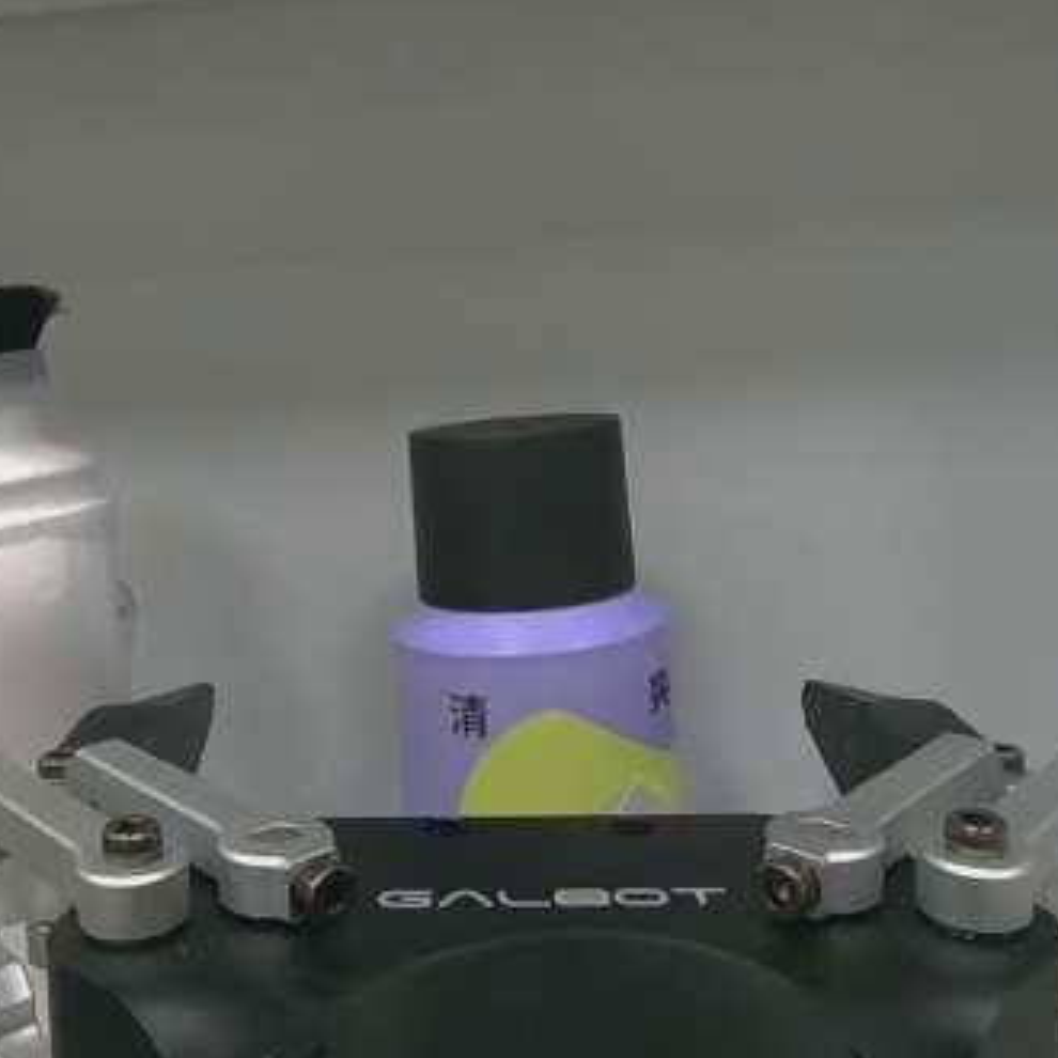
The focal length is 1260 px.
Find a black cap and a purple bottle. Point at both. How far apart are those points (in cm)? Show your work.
Black cap: at (520, 514), depth ≈ 18.1 cm
Purple bottle: at (537, 681), depth ≈ 17.4 cm
Difference in the image plane ≈ 2.3 cm
Depth difference = 18.1 - 17.4 = 0.7 cm
Distance = sqrt(difference in the image plane^2 + depth difference^2) = sqrt(2.3^2 + 0.7^2) = 2.4 cm
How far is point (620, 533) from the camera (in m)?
0.190
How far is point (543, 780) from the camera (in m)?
0.174
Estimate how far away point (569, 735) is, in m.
0.174
